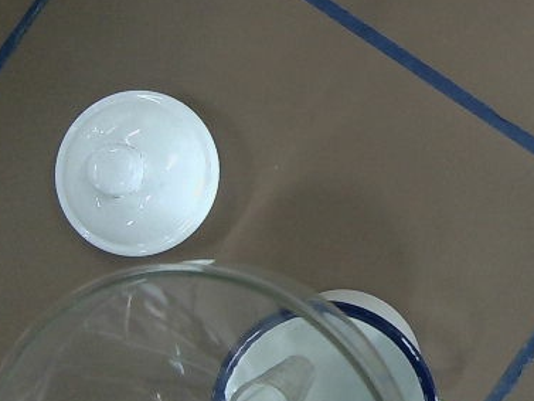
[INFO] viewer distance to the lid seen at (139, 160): 40.8 centimetres
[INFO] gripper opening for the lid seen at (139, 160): 10.6 centimetres
